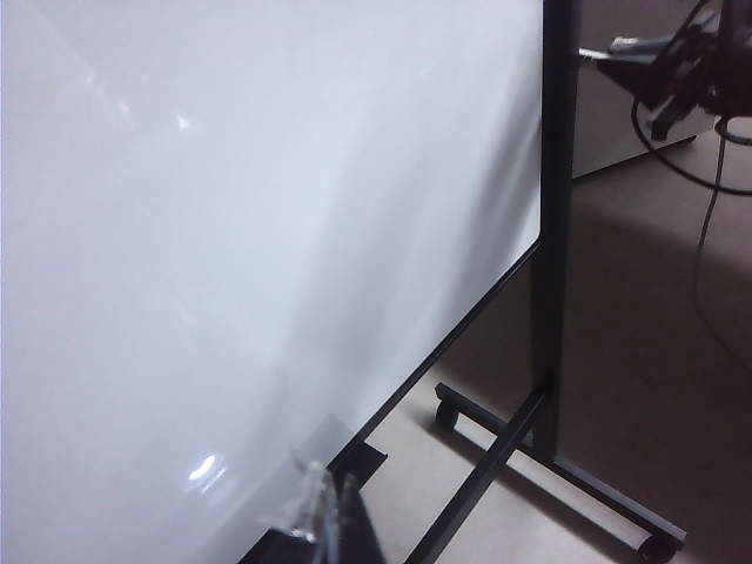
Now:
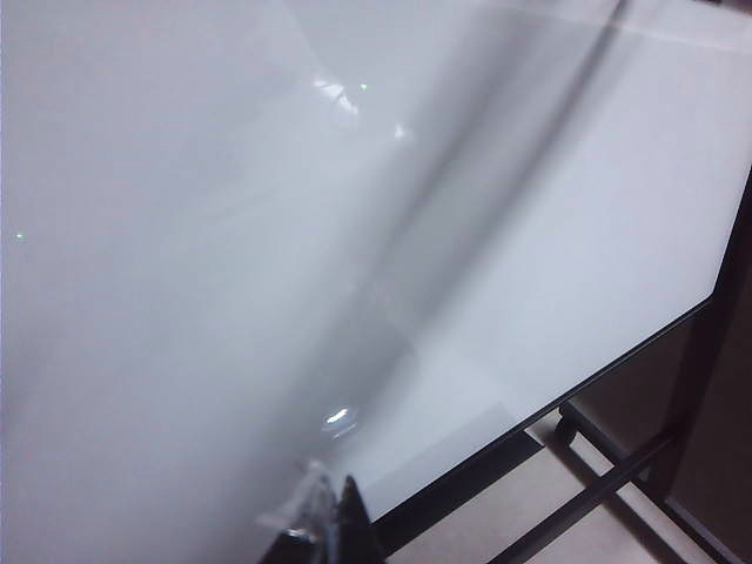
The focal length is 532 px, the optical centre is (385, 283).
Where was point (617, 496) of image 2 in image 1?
[508, 467]
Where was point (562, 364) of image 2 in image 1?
[387, 350]
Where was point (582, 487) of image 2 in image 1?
[471, 466]
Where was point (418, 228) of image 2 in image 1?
[46, 194]
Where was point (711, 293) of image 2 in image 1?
[539, 234]
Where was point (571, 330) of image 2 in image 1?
[384, 307]
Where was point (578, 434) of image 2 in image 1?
[460, 414]
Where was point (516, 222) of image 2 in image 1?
[240, 171]
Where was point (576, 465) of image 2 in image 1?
[463, 446]
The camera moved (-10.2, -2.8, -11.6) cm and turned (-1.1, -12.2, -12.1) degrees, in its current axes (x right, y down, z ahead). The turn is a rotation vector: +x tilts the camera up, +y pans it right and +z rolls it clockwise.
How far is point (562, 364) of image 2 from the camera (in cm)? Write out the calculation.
Match in image 1: (387, 350)
Lens distortion: small
Without the rotation = (387, 350) rotated by (1.1, 12.2, 12.1) degrees = (488, 352)
Disparity in x = 488 - 562 = -74 px
Pixels from centre = 488 - 385 = 103 px
Depth = (focal length * move right - pixels from centre * move ahead) / disparity = (532 * (-10.2) - 103 * (-11.6)) / (-74) = (-5426.4 - (-1194.8)) / (-74) = -4231.6 / (-74) = 57.2 cm
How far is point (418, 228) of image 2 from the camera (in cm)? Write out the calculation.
Match in image 1: (46, 194)
Lens distortion: small
Without the rotation = (46, 194) rotated by (1.1, 12.2, 12.1) degrees = (210, 141)
Disparity in x = 210 - 418 = -208 px
Pixels from centre = 210 - 385 = -175 px
Depth = (focal length * move right - pixels from centre * move ahead) / disparity = (532 * (-10.2) - (-175) * (-11.6)) / (-208) = (-5426.4 - 2030) / (-208) = -7456.4 / (-208) = 35.8 cm
